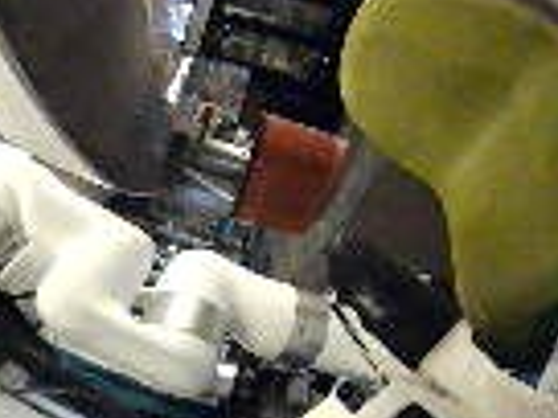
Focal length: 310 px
The estimated distance from the surface at (14, 112) to the surface at (125, 104) is 4.1ft.
The distance between the lens and the surface at (170, 366) is 0.9ft.
The surface at (260, 206) is at a depth of 10.1ft.
From where the picture was taken, the surface at (125, 104) is about 9.8ft away.
The surface at (10, 92) sits 5.2ft from the camera.
The surface at (26, 186) is at a depth of 1.0ft.
